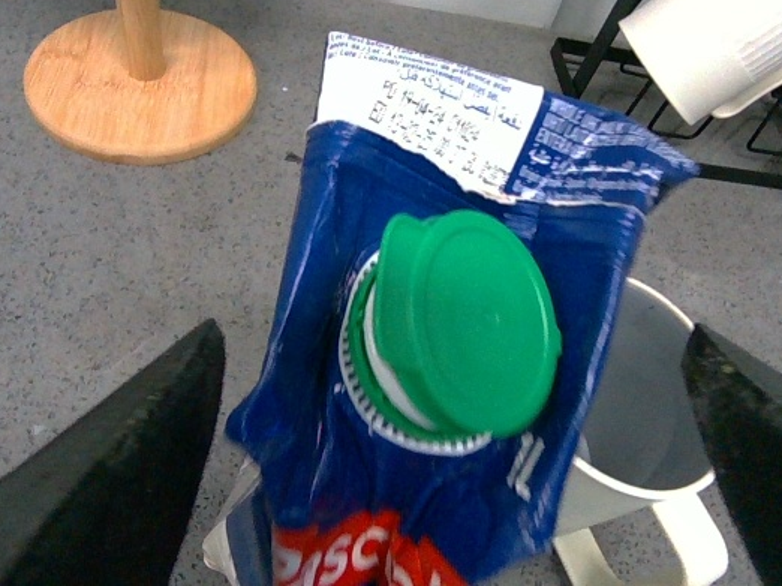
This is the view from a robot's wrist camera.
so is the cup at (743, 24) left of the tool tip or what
no

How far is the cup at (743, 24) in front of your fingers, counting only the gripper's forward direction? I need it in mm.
roughly 268 millimeters

